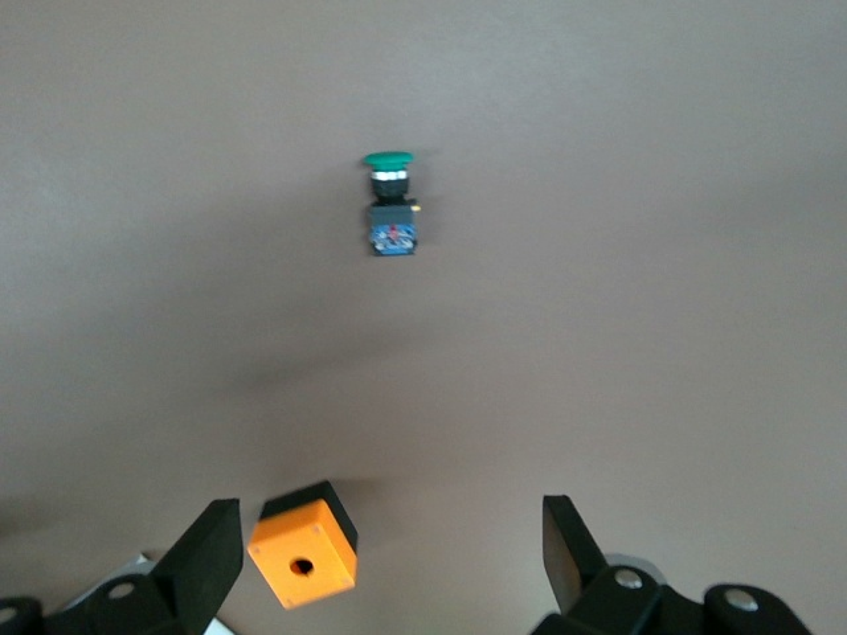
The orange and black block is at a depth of four hundred fifty-four millimetres.
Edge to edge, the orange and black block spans ninety-seven millimetres.
